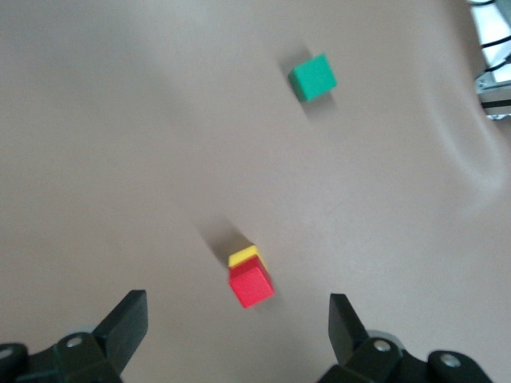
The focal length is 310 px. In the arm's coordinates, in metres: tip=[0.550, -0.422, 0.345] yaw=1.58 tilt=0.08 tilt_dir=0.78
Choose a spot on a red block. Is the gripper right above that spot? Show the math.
Red block: pixel (249, 278)
Spot straight below the gripper: (239, 201)
Offset right in the image ≈ 0.010 m
Offset up in the image ≈ -0.095 m
Image right, in the arm's axes = (cos(yaw), sin(yaw)) = (cos(1.58), sin(1.58)) = (-0.009, 1.000)
Image up, in the arm's axes = (-sin(yaw), cos(yaw)) = (-1.000, -0.009)
Move = offset right · image right + offset up · image up = 0.010 · (-0.009, 1.000) + (-0.095) · (-1.000, -0.009) = (0.095, 0.011) m
Target = tip + move = (0.550, -0.422) + (0.095, 0.011) = (0.645, -0.411) m
Distance to move = √(0.095² + 0.011²) = 0.096 m
Lined up (within 0.02 m)? 0.096 ≥ 0.02, so no
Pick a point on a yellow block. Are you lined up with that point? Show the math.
Yellow block: pixel (247, 253)
Spot straight below the gripper: (239, 201)
Offset right in the image ≈ 0.010 m
Offset up in the image ≈ -0.082 m
Image right, in the arm's axes = (cos(yaw), sin(yaw)) = (cos(1.58), sin(1.58)) = (-0.009, 1.000)
Image up, in the arm's axes = (-sin(yaw), cos(yaw)) = (-1.000, -0.009)
Move = offset right · image right + offset up · image up = 0.010 · (-0.009, 1.000) + (-0.082) · (-1.000, -0.009) = (0.082, 0.011) m
Target = tip + move = (0.550, -0.422) + (0.082, 0.011) = (0.632, -0.411) m
Distance to move = √(0.082² + 0.011²) = 0.083 m
Lined up (within 0.02 m)? 0.083 ≥ 0.02, so no
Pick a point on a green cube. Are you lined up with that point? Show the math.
Green cube: pixel (311, 79)
Spot straight below the gripper: (239, 201)
Offset right in the image ≈ 0.107 m
Offset up in the image ≈ 0.182 m
Image right, in the arm's axes = (cos(yaw), sin(yaw)) = (cos(1.58), sin(1.58)) = (-0.009, 1.000)
Image up, in the arm's axes = (-sin(yaw), cos(yaw)) = (-1.000, -0.009)
Move = offset right · image right + offset up · image up = 0.107 · (-0.009, 1.000) + 0.182 · (-1.000, -0.009) = (-0.183, 0.105) m
Target = tip + move = (0.550, -0.422) + (-0.183, 0.105) = (0.367, -0.317) m
Distance to move = √((-0.183)² + 0.105²) = 0.211 m
Lined up (within 0.02 m)? 0.211 ≥ 0.02, so no
